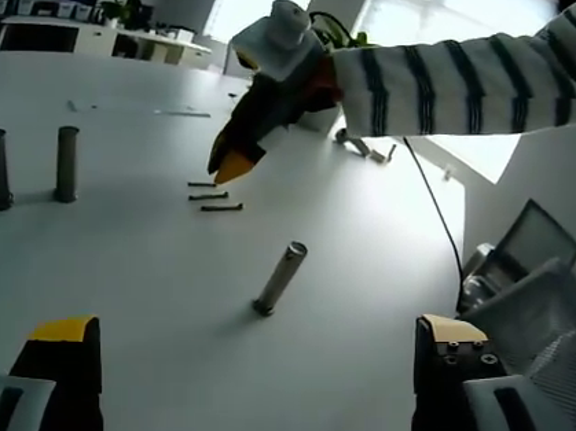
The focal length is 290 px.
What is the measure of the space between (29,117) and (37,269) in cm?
28.8

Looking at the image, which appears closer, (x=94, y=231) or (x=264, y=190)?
(x=94, y=231)

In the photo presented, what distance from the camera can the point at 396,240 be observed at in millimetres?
441

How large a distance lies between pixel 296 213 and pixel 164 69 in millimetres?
832

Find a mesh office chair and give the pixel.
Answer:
[547,332]

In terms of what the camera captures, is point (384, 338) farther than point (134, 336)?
Yes

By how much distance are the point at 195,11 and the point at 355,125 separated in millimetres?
4818

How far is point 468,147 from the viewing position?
2.026 m

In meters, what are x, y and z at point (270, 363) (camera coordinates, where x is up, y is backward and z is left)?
(-0.100, -0.179, 0.010)

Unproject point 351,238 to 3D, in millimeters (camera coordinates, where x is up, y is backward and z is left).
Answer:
(-30, -380, -84)

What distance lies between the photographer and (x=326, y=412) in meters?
0.161

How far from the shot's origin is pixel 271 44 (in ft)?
0.757

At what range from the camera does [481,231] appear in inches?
79.94

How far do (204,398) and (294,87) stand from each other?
266 millimetres

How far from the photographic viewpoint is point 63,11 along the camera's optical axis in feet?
8.834

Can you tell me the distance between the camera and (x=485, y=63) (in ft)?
0.680

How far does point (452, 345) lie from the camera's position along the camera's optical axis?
84 millimetres
